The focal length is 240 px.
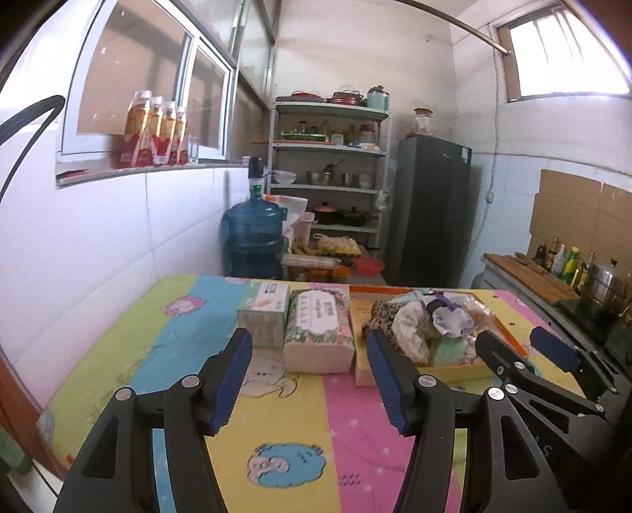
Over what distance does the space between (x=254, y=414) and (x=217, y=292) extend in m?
0.305

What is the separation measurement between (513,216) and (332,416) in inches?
78.44

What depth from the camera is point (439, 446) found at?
0.151 ft

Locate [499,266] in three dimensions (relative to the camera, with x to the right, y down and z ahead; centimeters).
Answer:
(97.4, -1.6, 98.7)

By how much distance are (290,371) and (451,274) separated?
226.1 centimetres

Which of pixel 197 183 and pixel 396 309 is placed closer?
pixel 396 309

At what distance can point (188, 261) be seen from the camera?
28.09 inches

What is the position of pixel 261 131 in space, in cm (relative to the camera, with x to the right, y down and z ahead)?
(-48.8, -134.4, 206.0)

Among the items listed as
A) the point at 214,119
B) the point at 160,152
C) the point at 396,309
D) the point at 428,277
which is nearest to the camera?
the point at 396,309

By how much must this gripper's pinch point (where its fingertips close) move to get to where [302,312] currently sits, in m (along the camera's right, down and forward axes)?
(-0.012, 0.023, 0.199)

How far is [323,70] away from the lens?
1798mm

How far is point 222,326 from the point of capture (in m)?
0.377

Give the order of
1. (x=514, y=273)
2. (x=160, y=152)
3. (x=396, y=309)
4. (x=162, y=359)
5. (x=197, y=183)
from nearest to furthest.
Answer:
(x=162, y=359), (x=396, y=309), (x=160, y=152), (x=197, y=183), (x=514, y=273)

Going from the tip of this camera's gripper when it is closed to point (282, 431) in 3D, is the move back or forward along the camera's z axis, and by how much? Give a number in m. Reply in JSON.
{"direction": "forward", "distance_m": 0.085}

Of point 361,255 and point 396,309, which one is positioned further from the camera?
point 361,255

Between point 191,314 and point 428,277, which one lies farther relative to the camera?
point 428,277

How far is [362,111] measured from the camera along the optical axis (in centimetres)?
174.8

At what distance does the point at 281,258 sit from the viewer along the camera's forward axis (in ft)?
3.824

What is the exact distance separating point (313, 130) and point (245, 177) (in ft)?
3.672

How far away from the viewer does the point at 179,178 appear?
0.594 metres

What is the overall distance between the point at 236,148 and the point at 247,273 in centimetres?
98.7

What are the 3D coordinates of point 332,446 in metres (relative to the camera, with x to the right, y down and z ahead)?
(0.022, 0.180, 0.202)

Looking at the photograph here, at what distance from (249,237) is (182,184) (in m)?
0.462

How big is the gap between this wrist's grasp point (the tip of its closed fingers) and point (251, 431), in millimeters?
170

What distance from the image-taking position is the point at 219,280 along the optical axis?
532 millimetres

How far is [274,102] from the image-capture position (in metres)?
1.662

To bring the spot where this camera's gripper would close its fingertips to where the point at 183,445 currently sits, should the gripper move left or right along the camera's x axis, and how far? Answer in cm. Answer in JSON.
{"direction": "left", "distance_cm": 3.4}
